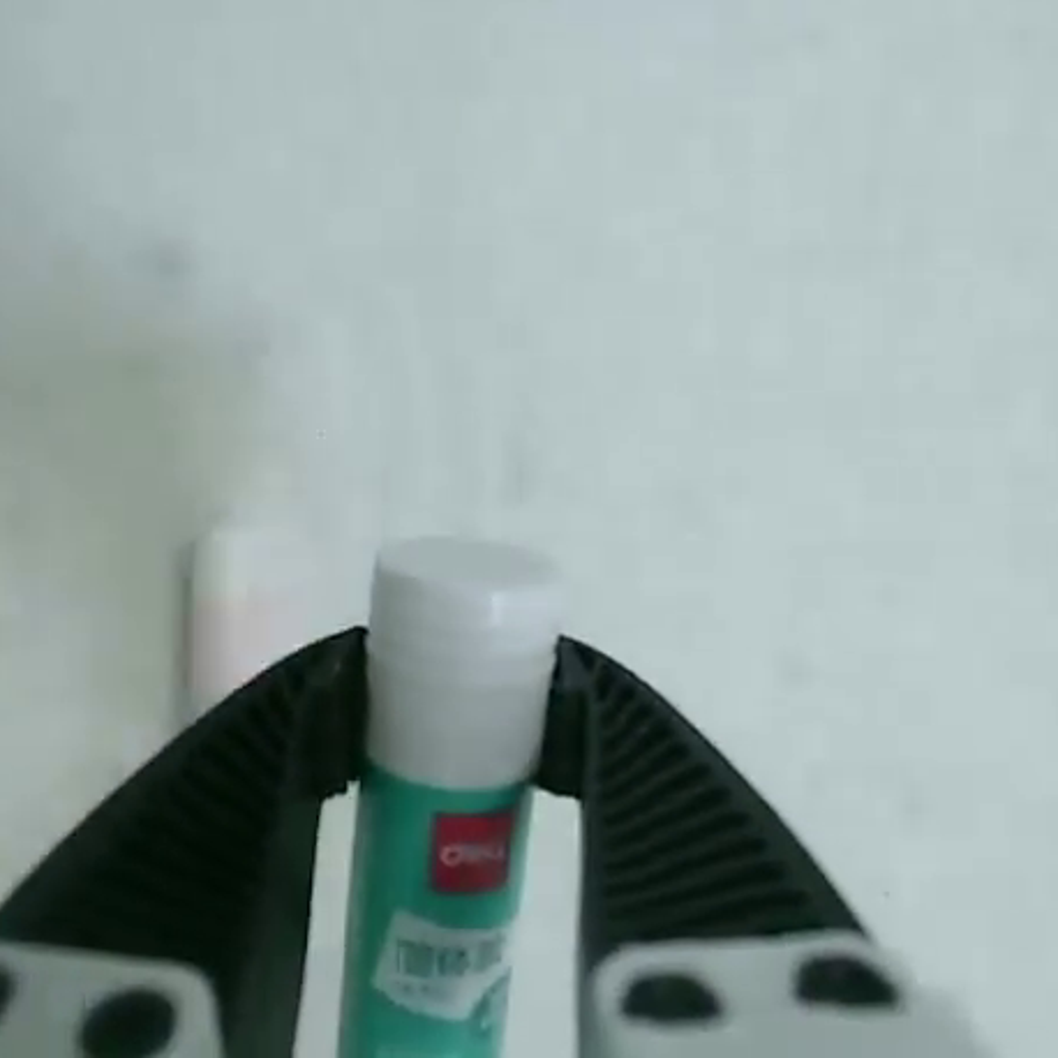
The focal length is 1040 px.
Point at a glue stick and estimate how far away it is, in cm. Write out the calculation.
Pixel: (463, 620)
Endpoints: (358, 795), (529, 807)
Size in pixels = √((529 - 358)² + (807 - 795)²) = 171 px
Actual size ≈ 2.0 cm
Distance from the camera = focal length × actual size / size in pixels = 1040 × 2.0 / 171 = 12.2 cm
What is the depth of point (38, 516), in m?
0.193
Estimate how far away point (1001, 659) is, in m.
0.203
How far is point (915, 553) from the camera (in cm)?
19.9
